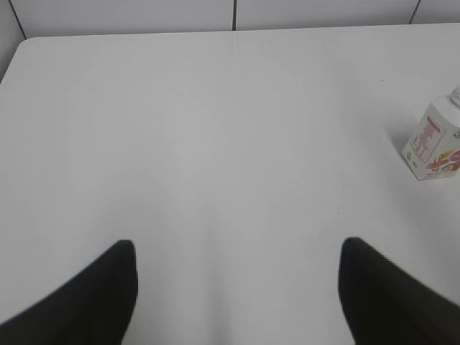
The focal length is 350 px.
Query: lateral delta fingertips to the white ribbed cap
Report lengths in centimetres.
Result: 25.1 right
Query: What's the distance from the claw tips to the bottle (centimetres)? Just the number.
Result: 38.9
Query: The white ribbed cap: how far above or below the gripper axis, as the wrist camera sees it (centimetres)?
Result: 0.2 up
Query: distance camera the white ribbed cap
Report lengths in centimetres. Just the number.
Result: 40.4
